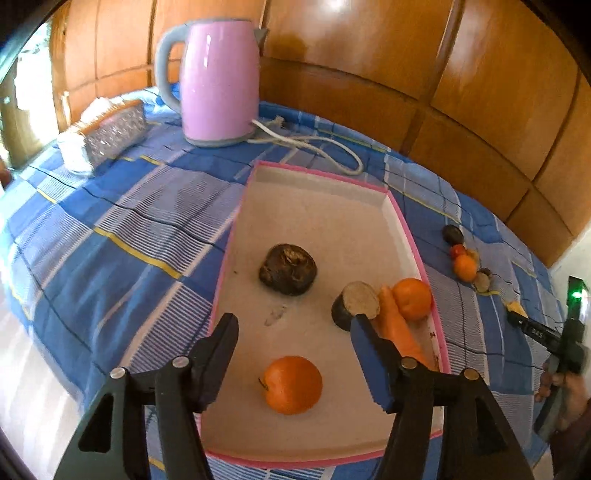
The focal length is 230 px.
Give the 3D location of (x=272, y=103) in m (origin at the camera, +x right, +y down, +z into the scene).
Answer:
(-0.050, -0.363, 0.446)

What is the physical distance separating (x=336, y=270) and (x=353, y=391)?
0.116 m

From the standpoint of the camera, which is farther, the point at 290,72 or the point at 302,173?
the point at 290,72

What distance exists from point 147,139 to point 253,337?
0.458m

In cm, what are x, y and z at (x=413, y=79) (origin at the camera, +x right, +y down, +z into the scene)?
(25.1, -37.1, 31.3)

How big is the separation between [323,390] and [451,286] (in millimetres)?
226

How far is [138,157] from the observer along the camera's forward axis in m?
0.311

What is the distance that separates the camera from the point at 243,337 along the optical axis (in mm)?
162

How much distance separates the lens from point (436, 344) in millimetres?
164

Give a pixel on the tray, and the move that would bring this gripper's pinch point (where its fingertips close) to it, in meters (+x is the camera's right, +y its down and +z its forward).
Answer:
(402, 226), offset (0.130, -0.072, 0.118)

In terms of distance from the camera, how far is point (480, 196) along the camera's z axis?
1.419 ft

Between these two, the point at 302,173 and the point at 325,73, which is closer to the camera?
the point at 302,173

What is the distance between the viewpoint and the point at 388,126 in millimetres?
417

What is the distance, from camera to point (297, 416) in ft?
0.432

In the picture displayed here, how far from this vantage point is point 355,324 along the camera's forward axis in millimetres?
102

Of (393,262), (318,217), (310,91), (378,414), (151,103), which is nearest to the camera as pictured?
(378,414)

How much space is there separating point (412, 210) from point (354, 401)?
314 millimetres

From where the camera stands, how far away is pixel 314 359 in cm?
16.2
